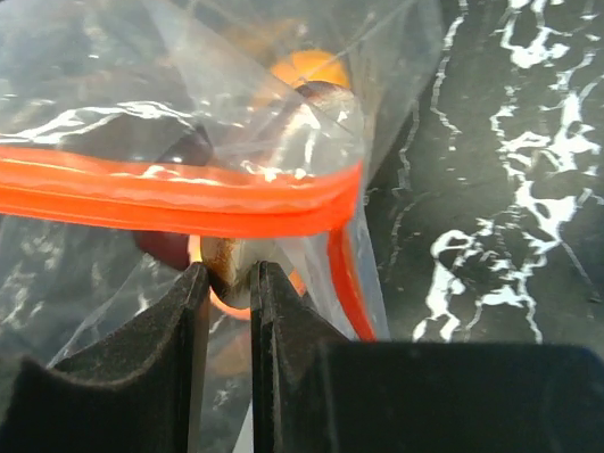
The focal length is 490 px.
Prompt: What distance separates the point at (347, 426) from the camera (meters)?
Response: I'd say 0.033 meters.

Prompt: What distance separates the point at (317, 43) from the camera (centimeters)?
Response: The point at (317, 43) sits about 30.2 centimeters away.

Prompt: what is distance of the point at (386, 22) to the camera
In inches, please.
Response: The depth is 11.4 inches.

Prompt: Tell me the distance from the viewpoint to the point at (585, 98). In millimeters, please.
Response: It's 256 millimeters away.

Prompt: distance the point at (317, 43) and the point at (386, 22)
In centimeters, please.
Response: roughly 4.2 centimeters

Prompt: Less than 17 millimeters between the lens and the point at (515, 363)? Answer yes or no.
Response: No

